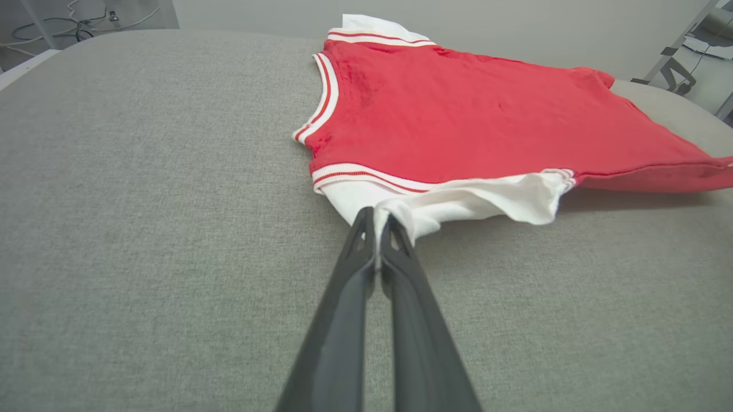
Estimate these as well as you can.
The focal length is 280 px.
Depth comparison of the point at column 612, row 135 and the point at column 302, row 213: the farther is the point at column 612, row 135.
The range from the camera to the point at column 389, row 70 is 31.3 cm.
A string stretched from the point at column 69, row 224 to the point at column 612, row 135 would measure 48.1 cm.
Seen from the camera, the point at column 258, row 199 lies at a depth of 19.1 cm.
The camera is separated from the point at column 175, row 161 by 20.3 cm.
